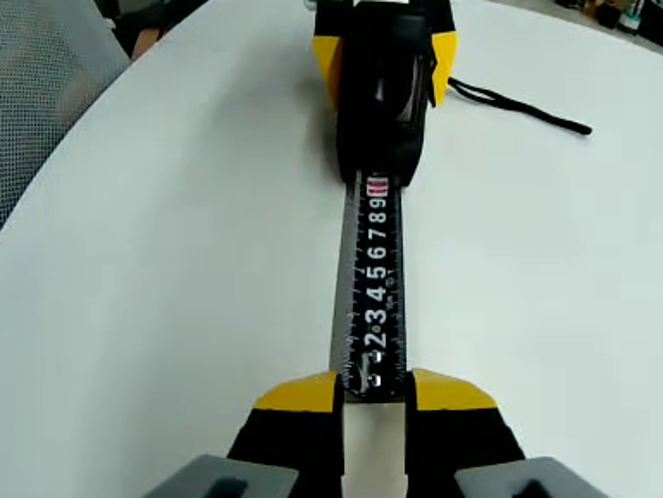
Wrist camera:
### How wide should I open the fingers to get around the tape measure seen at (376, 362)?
It measures about 2.2 cm.

